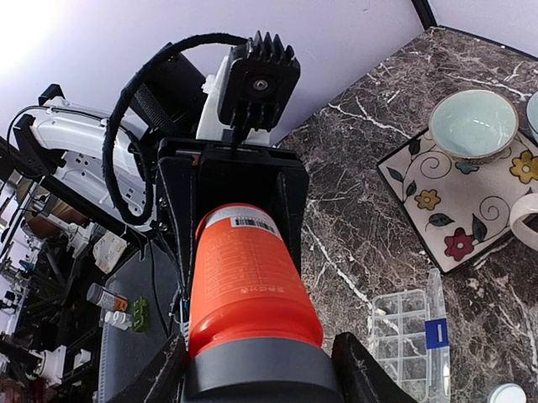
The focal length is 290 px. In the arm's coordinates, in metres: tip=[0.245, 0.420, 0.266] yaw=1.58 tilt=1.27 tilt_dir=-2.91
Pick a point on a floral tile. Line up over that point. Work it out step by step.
Floral tile: at (456, 203)
Where the gripper would land: (262, 348)
Offset right in the picture ≈ 0.126 m
Offset up in the picture ≈ 0.180 m
Picture right, in the arm's axes = (cos(yaw), sin(yaw)) = (cos(1.58), sin(1.58)) = (-0.009, 1.000)
Picture up, in the arm's axes = (-sin(yaw), cos(yaw)) = (-1.000, -0.009)
Move = offset right × picture right + offset up × picture up = 0.126 × (-0.009, 1.000) + 0.180 × (-1.000, -0.009) = (-0.181, 0.124) m
New position = tip + move = (0.245, 0.420) + (-0.181, 0.124) = (0.064, 0.544) m
Length of the move = √((-0.181)² + 0.124²) = 0.219 m
Already lined up (within 0.02 m)? 0.219 ≥ 0.02, so no
